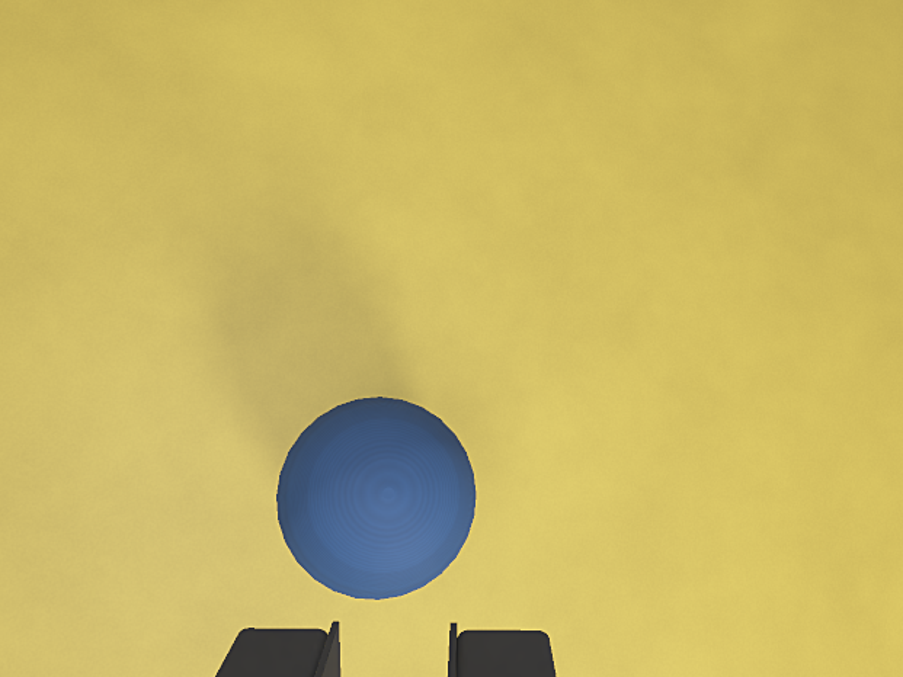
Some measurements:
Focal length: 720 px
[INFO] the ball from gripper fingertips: 80 millimetres.
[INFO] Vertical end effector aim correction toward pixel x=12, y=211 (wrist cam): Up.
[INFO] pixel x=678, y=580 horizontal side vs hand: Right.
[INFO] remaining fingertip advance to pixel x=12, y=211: 143 millimetres.
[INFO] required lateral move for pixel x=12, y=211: Left.
